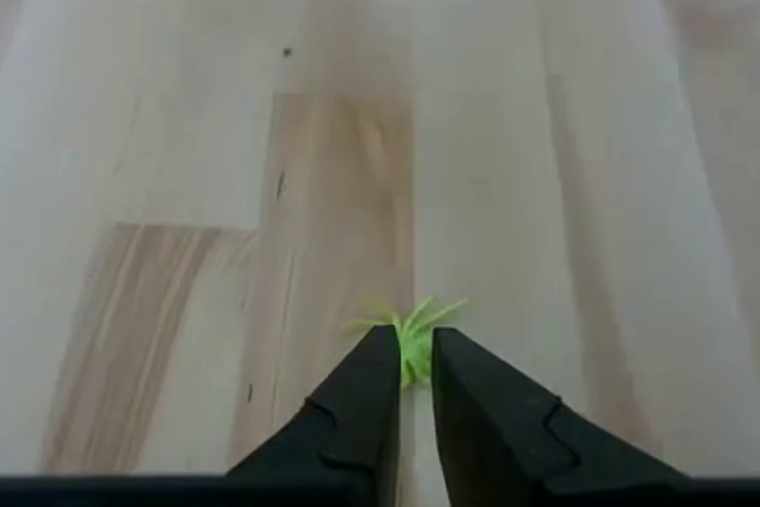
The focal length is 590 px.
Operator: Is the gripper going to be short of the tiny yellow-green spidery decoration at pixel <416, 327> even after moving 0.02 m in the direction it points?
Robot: yes
